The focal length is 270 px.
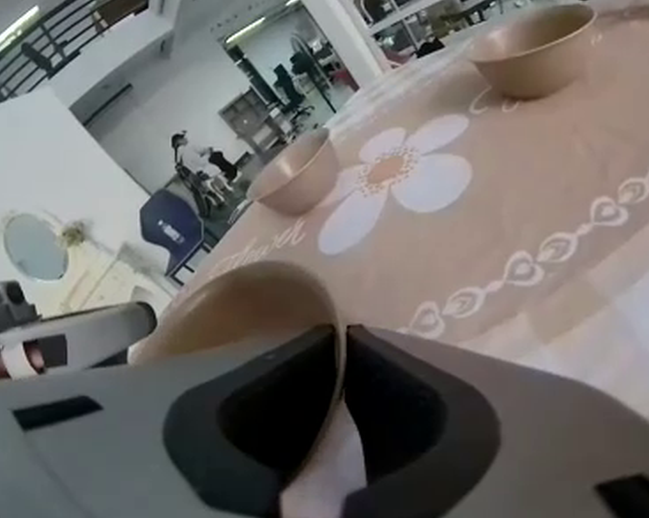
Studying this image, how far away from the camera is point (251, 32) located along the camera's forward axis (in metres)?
3.915

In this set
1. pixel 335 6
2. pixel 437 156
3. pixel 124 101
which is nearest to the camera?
pixel 437 156

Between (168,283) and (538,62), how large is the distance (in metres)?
2.342

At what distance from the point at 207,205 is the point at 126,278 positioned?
2.401m

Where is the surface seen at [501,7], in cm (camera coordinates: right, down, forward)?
(199.4, -268.8, 174.1)

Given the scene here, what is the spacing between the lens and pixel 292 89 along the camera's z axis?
474.6cm

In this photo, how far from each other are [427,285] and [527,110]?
0.534ft

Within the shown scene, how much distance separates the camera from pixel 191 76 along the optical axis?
3.847 meters

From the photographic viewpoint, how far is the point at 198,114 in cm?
417.3

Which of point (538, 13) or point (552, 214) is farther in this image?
point (538, 13)

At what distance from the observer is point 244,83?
14.327 ft

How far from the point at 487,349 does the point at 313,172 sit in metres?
0.200

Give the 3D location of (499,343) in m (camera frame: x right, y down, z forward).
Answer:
(0.072, 0.039, 0.101)

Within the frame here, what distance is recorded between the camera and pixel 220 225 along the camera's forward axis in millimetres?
3282

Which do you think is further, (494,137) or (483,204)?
(494,137)

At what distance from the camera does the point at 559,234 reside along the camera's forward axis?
102 millimetres

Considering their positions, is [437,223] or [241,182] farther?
[241,182]

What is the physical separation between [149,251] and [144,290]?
1.453 ft

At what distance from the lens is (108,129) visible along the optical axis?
11.186 ft

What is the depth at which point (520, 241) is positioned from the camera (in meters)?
0.115

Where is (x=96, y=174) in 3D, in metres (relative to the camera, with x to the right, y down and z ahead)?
(-1.797, -0.556, 1.670)

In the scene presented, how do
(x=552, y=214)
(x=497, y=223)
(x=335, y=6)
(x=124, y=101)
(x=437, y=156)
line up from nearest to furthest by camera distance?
(x=552, y=214) < (x=497, y=223) < (x=437, y=156) < (x=335, y=6) < (x=124, y=101)

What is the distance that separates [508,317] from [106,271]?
217.3cm
